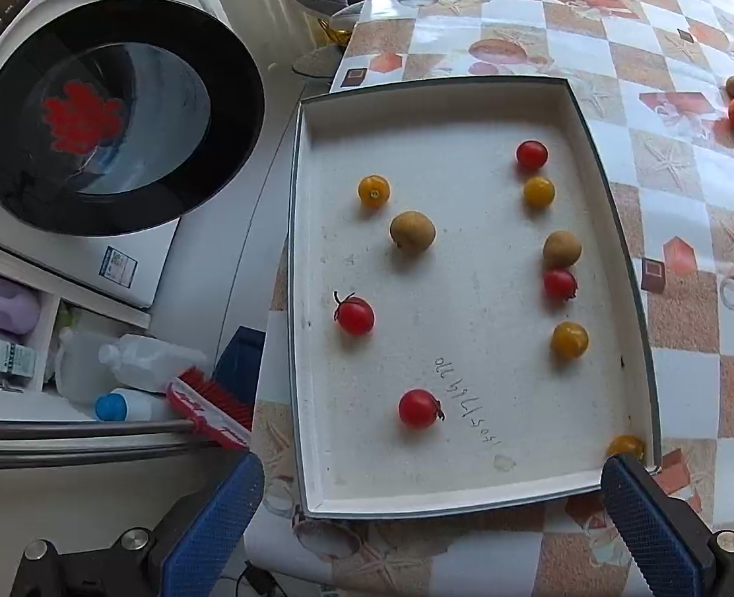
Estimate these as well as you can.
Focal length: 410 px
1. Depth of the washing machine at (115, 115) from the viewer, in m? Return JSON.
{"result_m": 0.463}
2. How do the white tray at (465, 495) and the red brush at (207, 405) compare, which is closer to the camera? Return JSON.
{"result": "white tray"}
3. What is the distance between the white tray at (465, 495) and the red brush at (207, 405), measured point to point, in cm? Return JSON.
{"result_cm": 56.9}
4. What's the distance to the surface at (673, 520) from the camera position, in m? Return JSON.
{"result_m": 0.059}
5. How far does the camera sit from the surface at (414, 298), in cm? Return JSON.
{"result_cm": 26.0}
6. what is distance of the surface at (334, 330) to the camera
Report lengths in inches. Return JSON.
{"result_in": 10.4}
